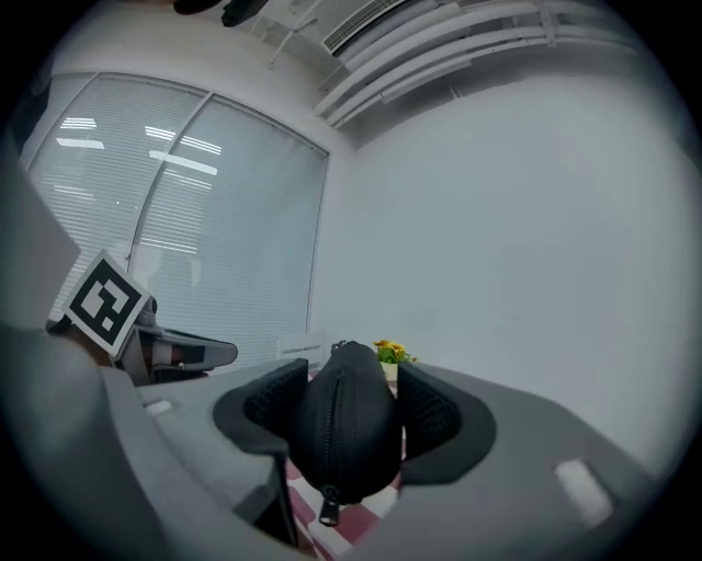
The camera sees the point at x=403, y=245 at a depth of 973 mm.
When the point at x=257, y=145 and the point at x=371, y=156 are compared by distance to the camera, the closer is the point at x=257, y=145.
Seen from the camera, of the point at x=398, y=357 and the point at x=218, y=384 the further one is the point at x=398, y=357.
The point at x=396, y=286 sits 968 mm from the camera.
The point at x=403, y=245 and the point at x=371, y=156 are 960 mm apart.
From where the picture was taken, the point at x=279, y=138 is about 941 mm away.
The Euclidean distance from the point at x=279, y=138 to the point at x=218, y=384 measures 1481 mm.
